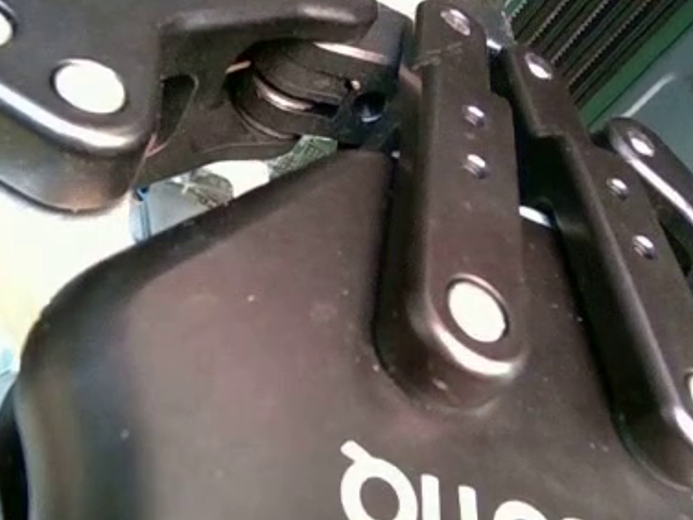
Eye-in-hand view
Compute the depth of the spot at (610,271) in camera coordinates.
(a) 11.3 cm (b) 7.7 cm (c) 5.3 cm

(b) 7.7 cm

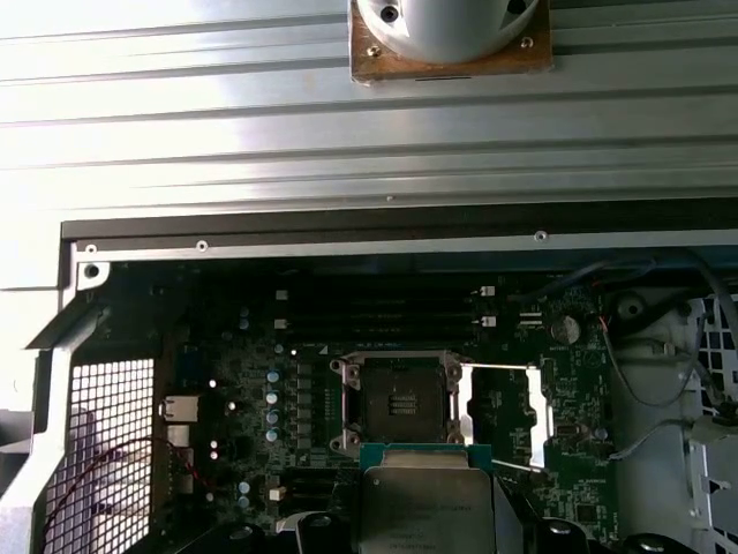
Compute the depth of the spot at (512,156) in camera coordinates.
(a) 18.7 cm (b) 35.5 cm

(b) 35.5 cm

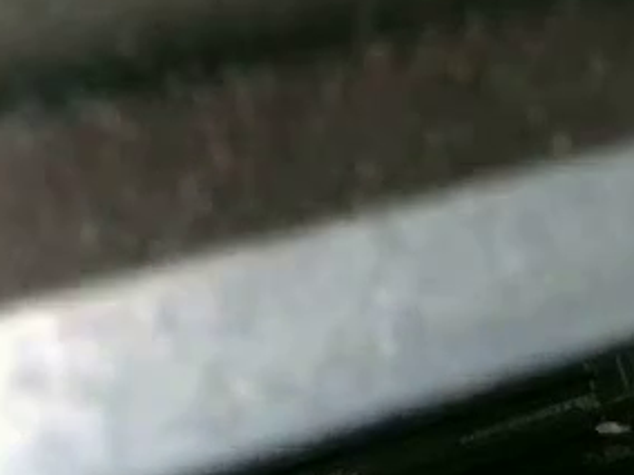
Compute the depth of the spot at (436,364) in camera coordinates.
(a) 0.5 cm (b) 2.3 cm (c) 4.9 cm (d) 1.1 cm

(b) 2.3 cm

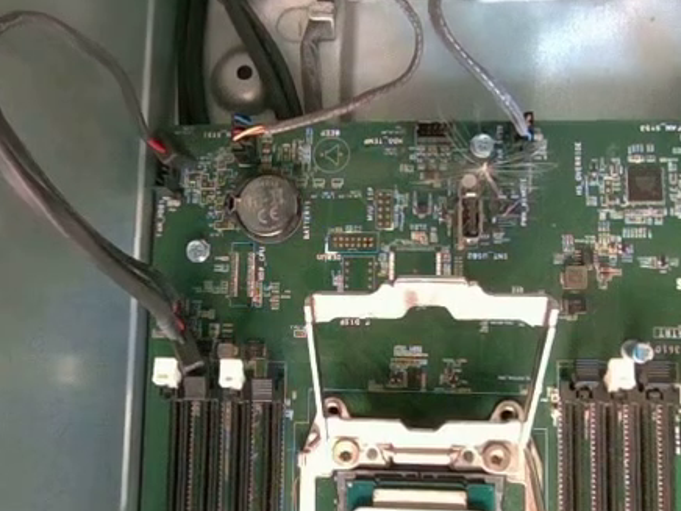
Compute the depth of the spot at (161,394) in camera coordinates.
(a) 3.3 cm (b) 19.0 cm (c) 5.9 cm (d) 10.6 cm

(b) 19.0 cm

